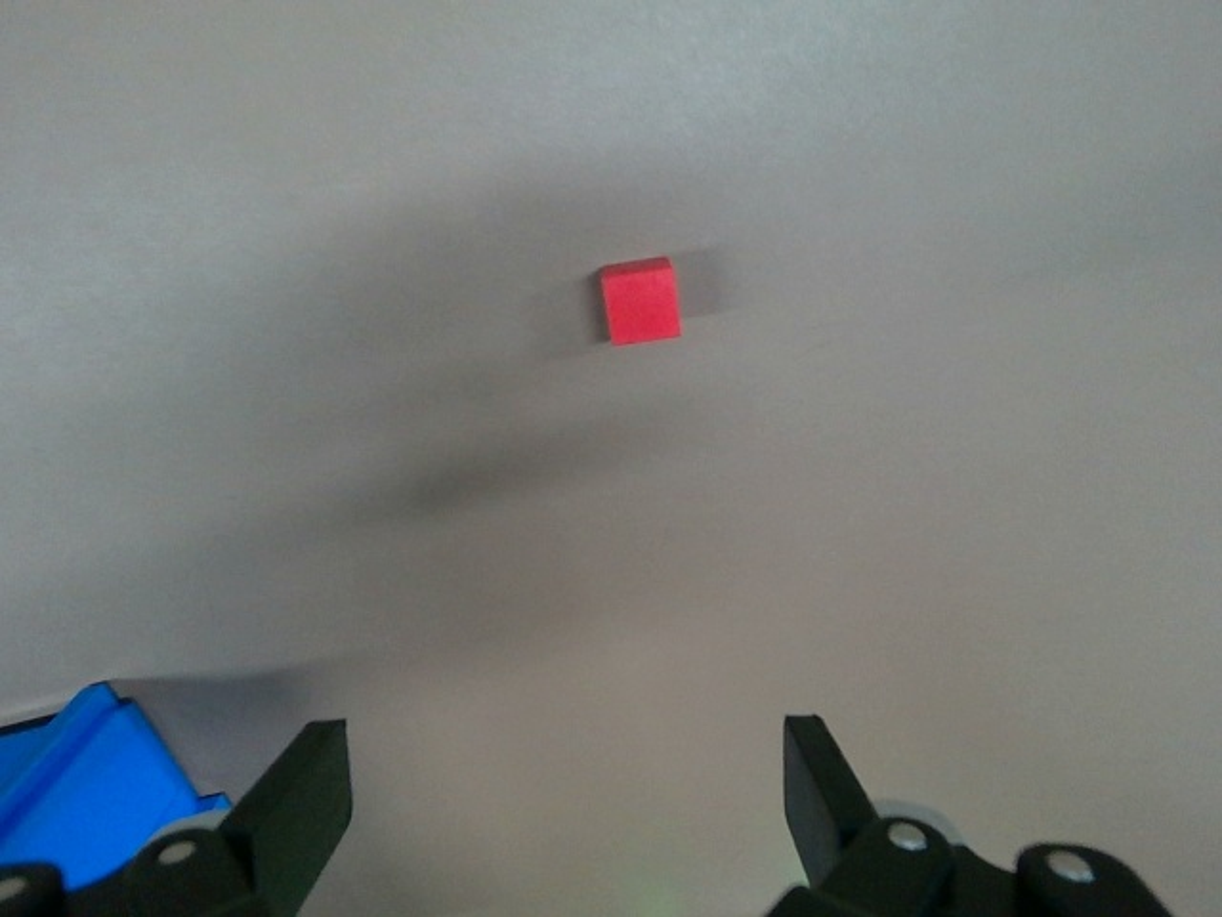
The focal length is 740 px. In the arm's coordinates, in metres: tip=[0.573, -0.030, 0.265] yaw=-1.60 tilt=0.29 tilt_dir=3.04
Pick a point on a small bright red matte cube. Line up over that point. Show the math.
Small bright red matte cube: pixel (638, 287)
Spot straight below the gripper: (600, 377)
Offset right in the image ~ 0.020 m
Offset up in the image ~ 0.055 m
Image right, in the arm's axes = (cos(yaw), sin(yaw)) = (cos(-1.60), sin(-1.60)) = (-0.029, -1.000)
Image up, in the arm's axes = (-sin(yaw), cos(yaw)) = (1.000, -0.029)
Move = offset right * image right + offset up * image up = 0.020 * (-0.029, -1.000) + 0.055 * (1.000, -0.029) = (0.054, -0.022) m
Goal = tip + move = (0.573, -0.030) + (0.054, -0.022) = (0.627, -0.052) m
Distance to move = sqrt(0.054**2 + (-0.022)**2) = 0.058 m
Already lined up (within 0.02 m)? 0.058 >= 0.02, so no
